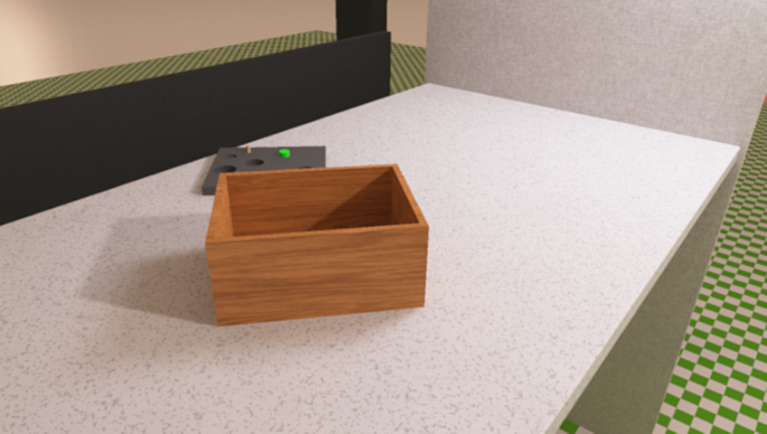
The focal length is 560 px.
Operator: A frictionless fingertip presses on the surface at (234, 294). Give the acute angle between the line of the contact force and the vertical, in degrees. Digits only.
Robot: 90
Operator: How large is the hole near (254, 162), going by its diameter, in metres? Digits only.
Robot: 0.029
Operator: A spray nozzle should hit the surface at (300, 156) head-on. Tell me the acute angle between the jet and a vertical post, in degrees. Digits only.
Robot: 0
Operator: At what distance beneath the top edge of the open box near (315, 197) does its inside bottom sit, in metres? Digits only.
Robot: 0.085
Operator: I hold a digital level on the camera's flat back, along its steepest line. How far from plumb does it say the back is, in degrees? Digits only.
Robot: 28
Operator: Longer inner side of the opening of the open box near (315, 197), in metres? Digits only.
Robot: 0.187
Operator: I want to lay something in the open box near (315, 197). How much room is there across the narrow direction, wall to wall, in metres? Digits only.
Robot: 0.140
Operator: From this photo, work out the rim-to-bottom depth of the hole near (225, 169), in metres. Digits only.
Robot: 0.011
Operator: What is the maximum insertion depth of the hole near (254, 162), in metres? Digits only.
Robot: 0.008
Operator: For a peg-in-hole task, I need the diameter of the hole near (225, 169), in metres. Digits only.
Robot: 0.034
